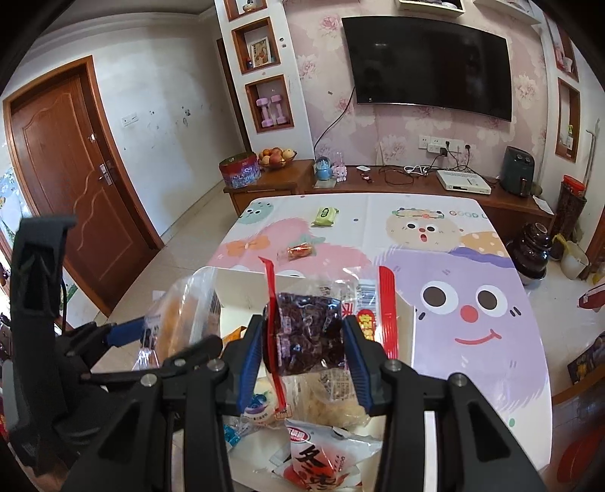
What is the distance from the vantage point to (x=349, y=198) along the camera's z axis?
1.940 feet

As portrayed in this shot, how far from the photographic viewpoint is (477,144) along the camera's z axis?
1094 millimetres

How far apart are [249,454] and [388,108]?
1.682 meters

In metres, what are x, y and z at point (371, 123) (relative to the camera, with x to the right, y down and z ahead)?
(0.456, -0.910, 1.298)

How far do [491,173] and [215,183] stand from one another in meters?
2.907

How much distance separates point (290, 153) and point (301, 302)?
1429mm

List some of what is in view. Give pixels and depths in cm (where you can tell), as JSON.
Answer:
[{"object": "small red-orange wrapped snack", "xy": [301, 252], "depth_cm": 45.3}, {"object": "wooden TV cabinet", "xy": [378, 182], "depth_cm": 129.9}, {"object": "orange pack", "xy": [178, 314], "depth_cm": 13.9}, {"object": "dark jar", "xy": [529, 250]}, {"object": "green pack", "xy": [325, 217], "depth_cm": 51.8}]

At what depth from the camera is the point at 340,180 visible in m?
1.387

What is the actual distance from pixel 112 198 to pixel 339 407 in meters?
2.307

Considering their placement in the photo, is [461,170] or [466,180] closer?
[466,180]

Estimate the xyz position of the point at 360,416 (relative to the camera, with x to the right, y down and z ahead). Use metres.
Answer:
(0.058, 0.158, 0.192)

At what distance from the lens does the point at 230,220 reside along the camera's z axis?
2.040 metres

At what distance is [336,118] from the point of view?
1.341 meters

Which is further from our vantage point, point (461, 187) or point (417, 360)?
point (461, 187)

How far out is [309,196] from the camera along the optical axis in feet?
2.093

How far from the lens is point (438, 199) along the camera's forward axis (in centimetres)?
52.5

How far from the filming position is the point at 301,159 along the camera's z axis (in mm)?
1525

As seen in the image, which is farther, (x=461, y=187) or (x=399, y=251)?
(x=461, y=187)
